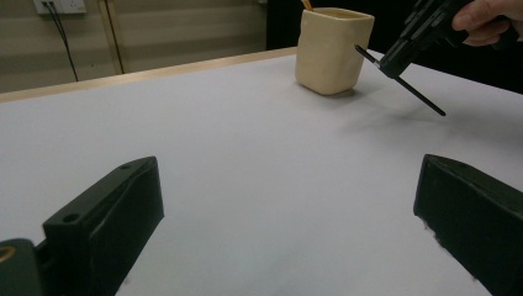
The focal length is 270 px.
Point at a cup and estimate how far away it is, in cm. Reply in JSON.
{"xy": [337, 27], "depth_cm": 34.8}
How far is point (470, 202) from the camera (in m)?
0.072
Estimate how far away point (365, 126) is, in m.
0.343
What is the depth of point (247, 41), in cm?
185.5
